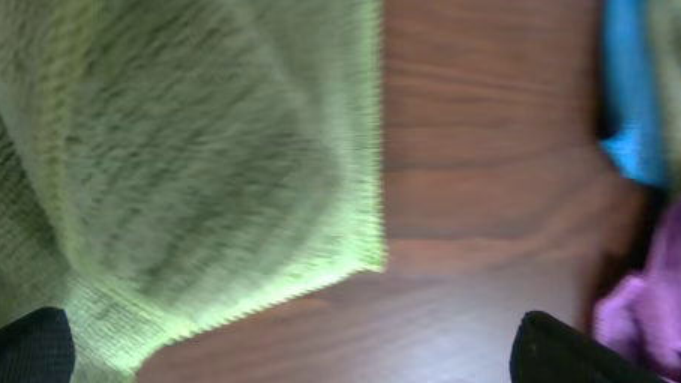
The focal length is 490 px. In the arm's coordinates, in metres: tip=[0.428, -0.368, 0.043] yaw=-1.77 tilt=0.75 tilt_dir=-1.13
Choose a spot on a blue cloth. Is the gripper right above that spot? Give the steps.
Blue cloth: pixel (635, 144)
Where the gripper would land: (216, 299)
Gap right in the picture ≈ 0.274 m
Gap up in the picture ≈ 0.040 m
Picture right, in the arm's axes = (cos(yaw), sin(yaw)) = (cos(-1.77), sin(-1.77)) = (-0.198, -0.980)
Picture up, in the arm's axes = (-sin(yaw), cos(yaw)) = (0.980, -0.198)
Move = gap right * picture right + gap up * picture up = 0.274 * (-0.198, -0.980) + 0.040 * (0.980, -0.198) = (-0.015, -0.276) m
Goal = tip + move = (0.428, -0.368) + (-0.015, -0.276) = (0.413, -0.644) m
Length of the move = sqrt((-0.015)^2 + (-0.276)^2) = 0.276 m
Lined up (within 0.02 m)? 0.276 >= 0.02, so no
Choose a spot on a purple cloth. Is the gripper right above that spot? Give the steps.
Purple cloth: pixel (678, 316)
Where the gripper would land: (216, 299)
Gap right in the picture ≈ 0.309 m
Gap up in the picture ≈ -0.064 m
Picture right, in the arm's axes = (cos(yaw), sin(yaw)) = (cos(-1.77), sin(-1.77)) = (-0.198, -0.980)
Picture up, in the arm's axes = (-sin(yaw), cos(yaw)) = (0.980, -0.198)
Move = gap right * picture right + gap up * picture up = 0.309 * (-0.198, -0.980) + (-0.064) * (0.980, -0.198) = (-0.124, -0.290) m
Goal = tip + move = (0.428, -0.368) + (-0.124, -0.290) = (0.304, -0.658) m
Length of the move = sqrt((-0.124)^2 + (-0.290)^2) = 0.315 m
Lined up (within 0.02 m)? 0.315 >= 0.02, so no
